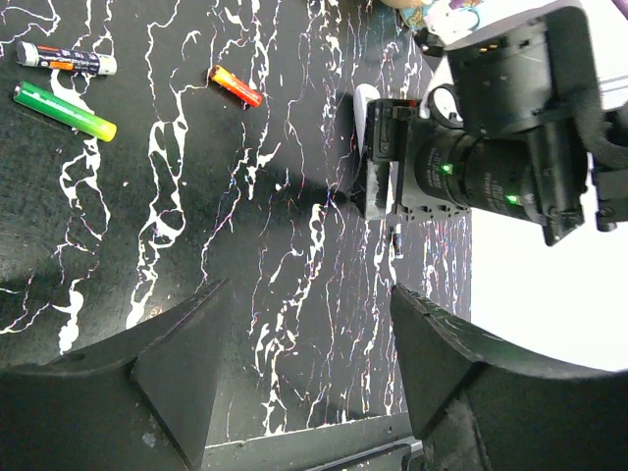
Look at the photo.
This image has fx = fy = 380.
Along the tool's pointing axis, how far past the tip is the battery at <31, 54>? 93 millimetres
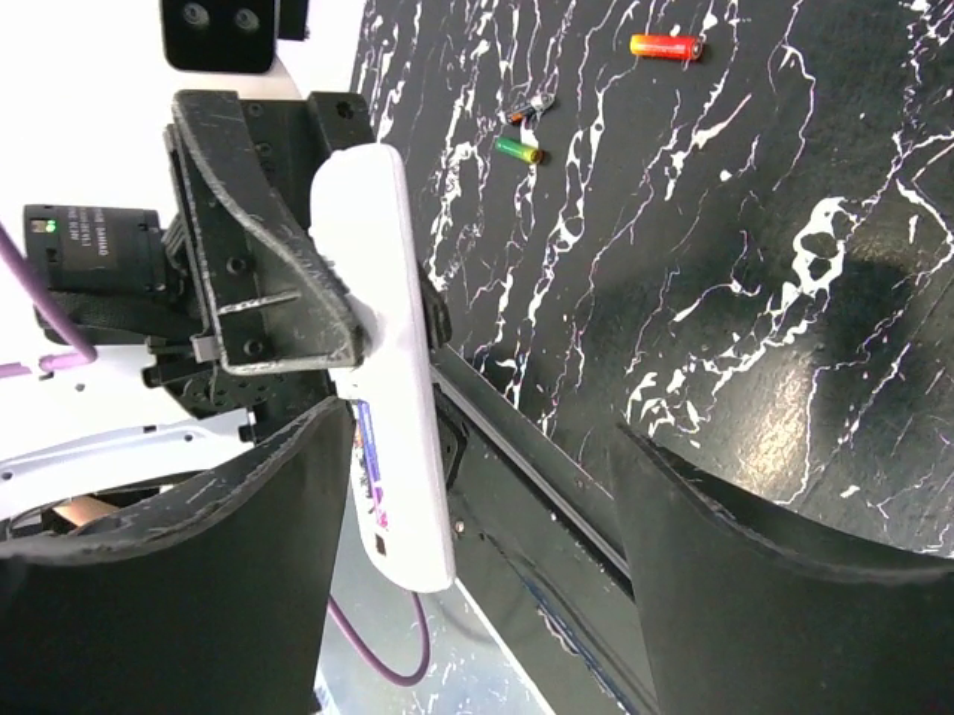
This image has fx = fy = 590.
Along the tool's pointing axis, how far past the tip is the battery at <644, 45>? 263 millimetres
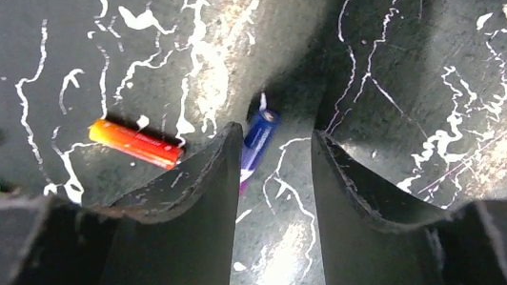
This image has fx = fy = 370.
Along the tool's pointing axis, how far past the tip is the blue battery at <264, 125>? 8 millimetres
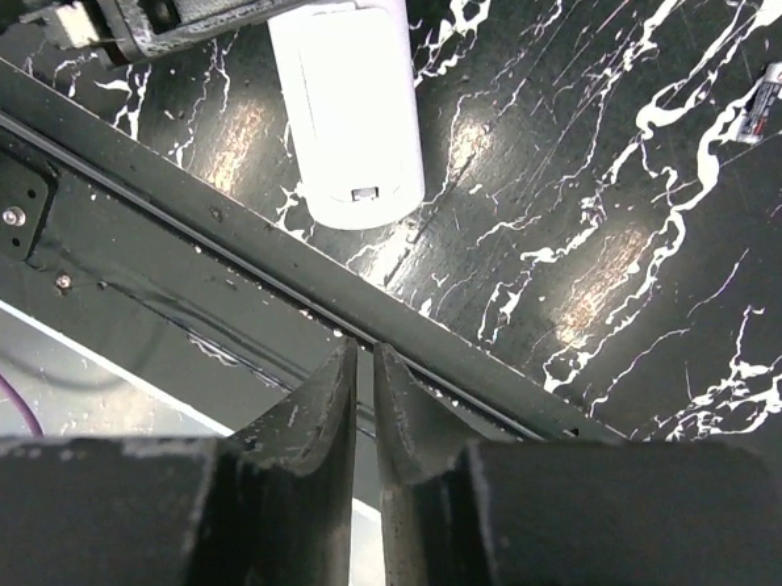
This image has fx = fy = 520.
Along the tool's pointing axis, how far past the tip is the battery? 173 millimetres
